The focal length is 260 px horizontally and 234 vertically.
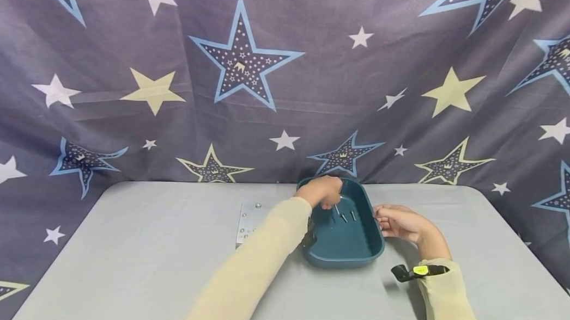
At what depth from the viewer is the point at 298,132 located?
1.839 ft

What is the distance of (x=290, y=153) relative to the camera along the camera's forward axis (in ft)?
1.992

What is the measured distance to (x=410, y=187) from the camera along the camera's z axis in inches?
27.83

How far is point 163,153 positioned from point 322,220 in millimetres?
432

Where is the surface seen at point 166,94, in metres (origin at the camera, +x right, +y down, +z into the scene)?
(-0.235, -0.144, 0.536)

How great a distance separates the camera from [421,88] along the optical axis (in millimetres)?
546

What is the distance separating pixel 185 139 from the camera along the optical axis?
24.84 inches

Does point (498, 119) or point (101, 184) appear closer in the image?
point (498, 119)

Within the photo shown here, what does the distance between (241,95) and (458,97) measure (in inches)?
17.14

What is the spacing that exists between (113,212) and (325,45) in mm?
607

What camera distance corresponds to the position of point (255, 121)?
0.540 m

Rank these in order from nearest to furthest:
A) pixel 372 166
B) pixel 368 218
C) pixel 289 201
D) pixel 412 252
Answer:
pixel 289 201 < pixel 412 252 < pixel 368 218 < pixel 372 166

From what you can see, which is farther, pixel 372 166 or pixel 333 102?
pixel 372 166

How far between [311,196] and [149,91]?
14.99 inches

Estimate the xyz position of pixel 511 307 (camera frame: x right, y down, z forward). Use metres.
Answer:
(0.415, 0.300, 0.467)

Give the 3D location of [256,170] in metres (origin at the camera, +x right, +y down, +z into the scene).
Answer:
(-0.071, 0.030, 0.670)

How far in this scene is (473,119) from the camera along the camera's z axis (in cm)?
56.2

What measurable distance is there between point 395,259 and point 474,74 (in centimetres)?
44.8

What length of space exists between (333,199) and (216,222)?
0.279 metres

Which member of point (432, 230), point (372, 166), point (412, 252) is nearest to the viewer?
point (432, 230)

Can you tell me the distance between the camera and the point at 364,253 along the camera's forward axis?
1.782 ft

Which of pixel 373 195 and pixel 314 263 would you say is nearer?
pixel 314 263

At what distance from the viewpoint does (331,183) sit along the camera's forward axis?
1.734ft
